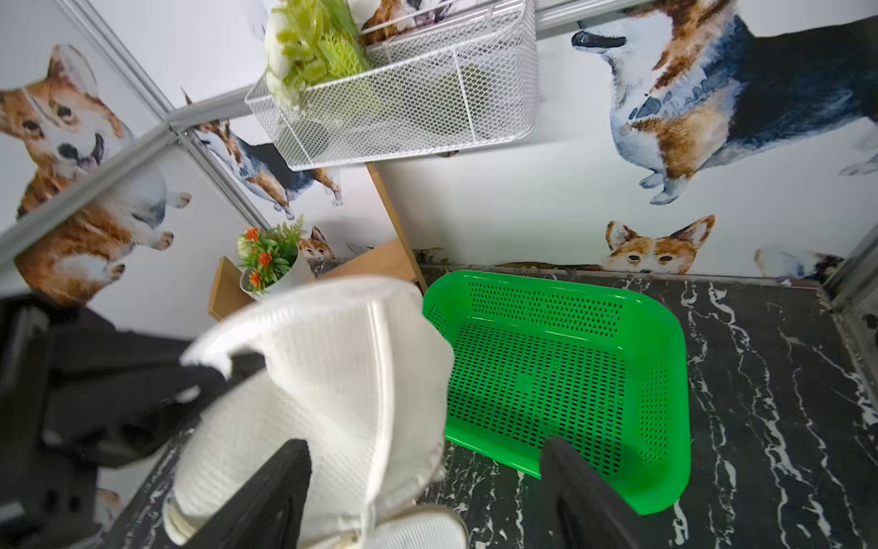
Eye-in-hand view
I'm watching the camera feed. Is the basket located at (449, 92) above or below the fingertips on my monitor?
Above
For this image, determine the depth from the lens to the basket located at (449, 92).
14.1 in
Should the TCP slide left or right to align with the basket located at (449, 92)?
Right
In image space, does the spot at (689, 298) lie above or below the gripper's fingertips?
Above
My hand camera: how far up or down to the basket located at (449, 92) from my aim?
Up: 4.3 in
